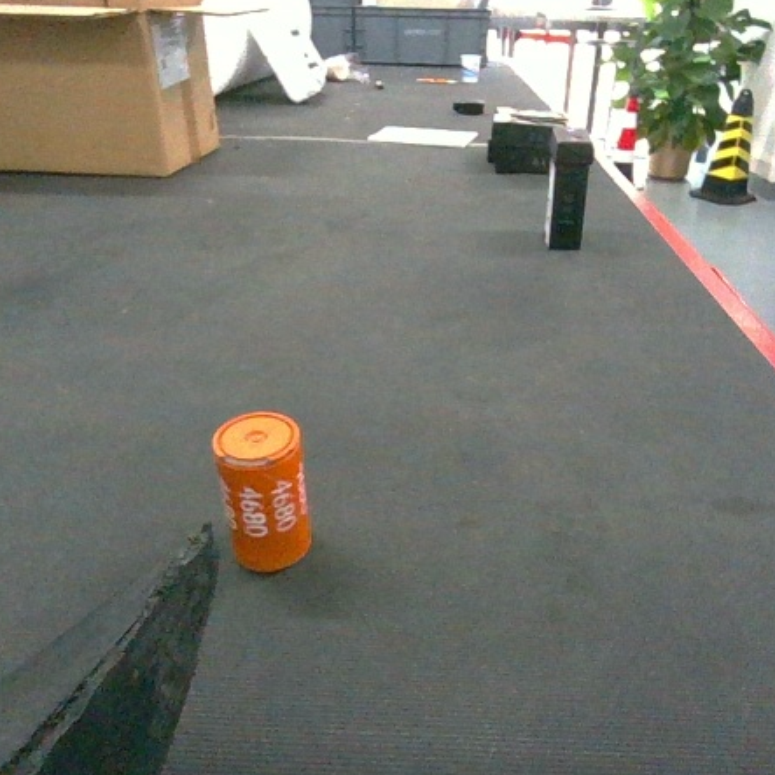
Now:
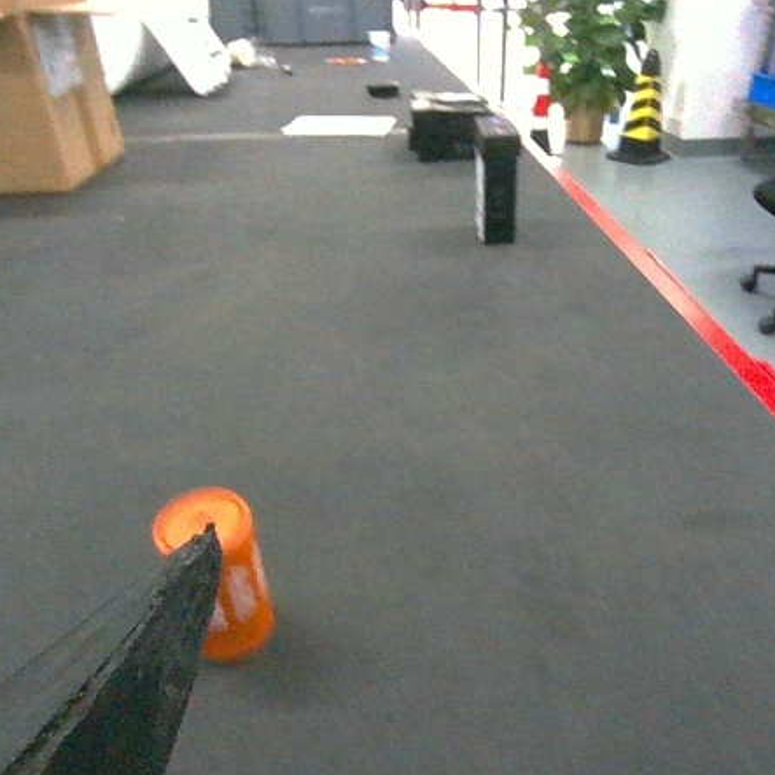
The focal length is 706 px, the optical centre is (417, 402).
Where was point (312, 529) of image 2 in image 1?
[355, 474]
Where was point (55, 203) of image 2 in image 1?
[153, 185]
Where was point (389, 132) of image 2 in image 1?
[469, 144]
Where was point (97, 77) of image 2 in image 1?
[202, 76]
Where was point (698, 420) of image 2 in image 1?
[742, 419]
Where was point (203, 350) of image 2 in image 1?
[273, 318]
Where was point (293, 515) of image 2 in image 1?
[338, 460]
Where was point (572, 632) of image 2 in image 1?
[590, 586]
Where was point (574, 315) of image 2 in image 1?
[630, 317]
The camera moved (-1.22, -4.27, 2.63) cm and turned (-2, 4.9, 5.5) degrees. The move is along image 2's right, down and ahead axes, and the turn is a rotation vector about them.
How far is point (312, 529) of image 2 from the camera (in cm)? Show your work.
In image 1: (355, 474)
Lens distortion: small
With the camera's turn undone = (355, 474) rotated by (2, -4.9, -5.5) degrees = (300, 458)
Shift in y = 458 - 529 = -71 px
Pixels from centre = 458 - 402 = 56 px
Depth = (focal length × move down - pixels from centre × move ahead) / shift = (706 × (-4.27) - 56 × 2.63) / (-71) = (-3014.62 - 147.28) / (-71) = -3161.9 / (-71) = 44.5 cm
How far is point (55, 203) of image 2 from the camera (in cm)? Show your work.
In image 1: (153, 185)
Lens distortion: small
With the camera's turn undone = (153, 185) rotated by (2, -4.9, -5.5) degrees = (56, 180)
Shift in y = 180 - 203 = -23 px
Pixels from centre = 180 - 402 = -222 px
Depth = (focal length × move down - pixels from centre × move ahead) / shift = (706 × (-4.27) - (-222) × 2.63) / (-23) = (-3014.62 - (-583.86)) / (-23) = -2430.76 / (-23) = 105.7 cm
